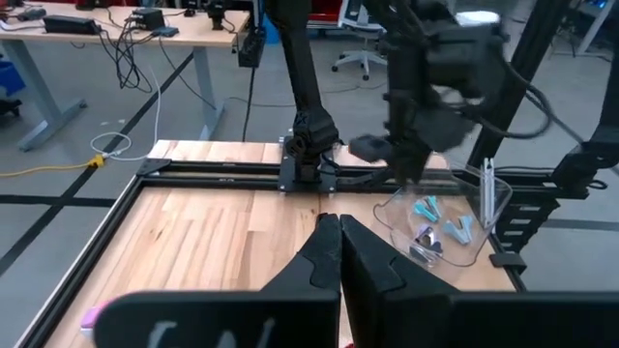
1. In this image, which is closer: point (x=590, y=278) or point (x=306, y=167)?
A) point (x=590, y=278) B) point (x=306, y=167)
B) point (x=306, y=167)
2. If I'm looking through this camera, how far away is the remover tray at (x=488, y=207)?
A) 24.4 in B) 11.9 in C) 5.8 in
A) 24.4 in
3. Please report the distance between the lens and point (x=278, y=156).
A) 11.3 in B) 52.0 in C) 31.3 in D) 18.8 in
C) 31.3 in
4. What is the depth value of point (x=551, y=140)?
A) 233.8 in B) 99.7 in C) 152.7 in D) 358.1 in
B) 99.7 in
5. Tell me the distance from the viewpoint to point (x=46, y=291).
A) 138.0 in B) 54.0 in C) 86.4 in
B) 54.0 in
